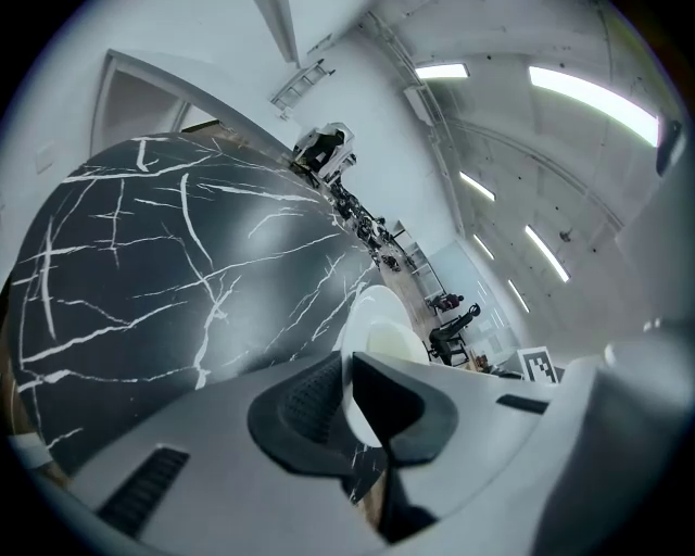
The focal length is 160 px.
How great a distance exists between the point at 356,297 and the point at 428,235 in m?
6.90

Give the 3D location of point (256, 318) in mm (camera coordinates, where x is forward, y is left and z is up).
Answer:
(181, 110, -55)

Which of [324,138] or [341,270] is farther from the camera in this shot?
[324,138]

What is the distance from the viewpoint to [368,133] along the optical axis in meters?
3.29

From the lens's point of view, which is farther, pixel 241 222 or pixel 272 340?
pixel 241 222

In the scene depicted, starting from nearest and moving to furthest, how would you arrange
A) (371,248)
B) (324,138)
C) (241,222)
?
(241,222) < (324,138) < (371,248)

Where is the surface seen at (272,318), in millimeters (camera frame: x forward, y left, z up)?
(197, 98, -59)

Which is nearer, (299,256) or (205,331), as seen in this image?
(205,331)

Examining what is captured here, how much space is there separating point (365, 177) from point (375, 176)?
290 mm

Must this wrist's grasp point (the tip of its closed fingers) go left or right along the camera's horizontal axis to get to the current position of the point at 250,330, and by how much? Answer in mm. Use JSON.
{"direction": "left", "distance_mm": 120}

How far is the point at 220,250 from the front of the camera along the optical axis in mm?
184

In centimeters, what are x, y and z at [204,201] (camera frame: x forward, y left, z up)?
(19.0, 21.7, 11.0)

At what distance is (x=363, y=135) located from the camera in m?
3.32

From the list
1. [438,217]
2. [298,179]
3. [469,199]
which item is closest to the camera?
[298,179]

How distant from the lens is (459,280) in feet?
18.36

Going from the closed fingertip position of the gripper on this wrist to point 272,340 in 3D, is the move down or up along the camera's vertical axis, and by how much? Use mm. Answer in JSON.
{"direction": "down", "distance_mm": 28}

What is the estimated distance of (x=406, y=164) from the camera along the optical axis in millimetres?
4031

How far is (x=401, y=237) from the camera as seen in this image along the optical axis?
5917 millimetres

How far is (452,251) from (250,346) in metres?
7.49

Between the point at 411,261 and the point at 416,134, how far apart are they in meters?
4.21

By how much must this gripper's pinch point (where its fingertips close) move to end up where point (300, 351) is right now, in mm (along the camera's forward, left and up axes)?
(93, 71, -51)

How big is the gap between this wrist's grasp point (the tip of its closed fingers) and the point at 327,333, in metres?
0.16

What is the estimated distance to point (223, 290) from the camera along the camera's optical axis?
0.538 ft

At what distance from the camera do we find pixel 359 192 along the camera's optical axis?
449.0cm

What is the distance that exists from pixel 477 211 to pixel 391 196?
3.63 metres

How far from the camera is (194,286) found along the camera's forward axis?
13.9 cm

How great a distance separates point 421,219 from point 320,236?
6189mm
